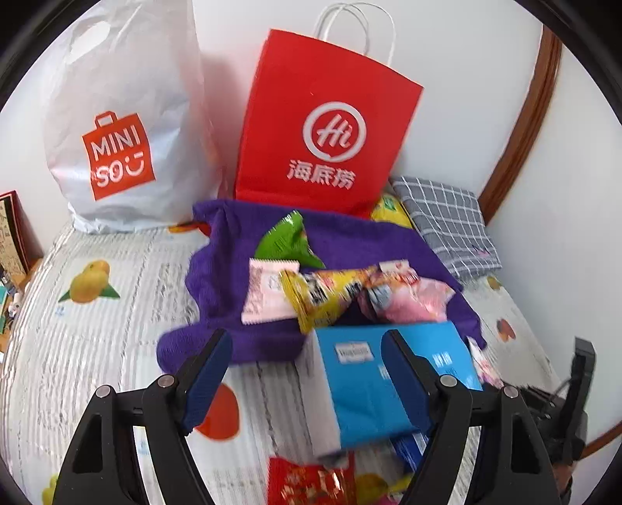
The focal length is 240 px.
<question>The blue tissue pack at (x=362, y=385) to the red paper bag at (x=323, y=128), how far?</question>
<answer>approximately 11.1in</answer>
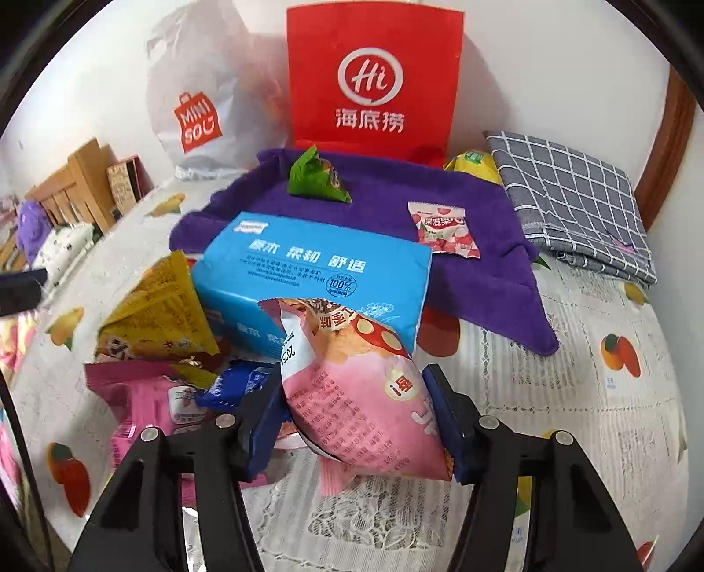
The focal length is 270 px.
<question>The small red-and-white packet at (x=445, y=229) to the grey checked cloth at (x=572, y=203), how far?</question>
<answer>approximately 9.9in</answer>
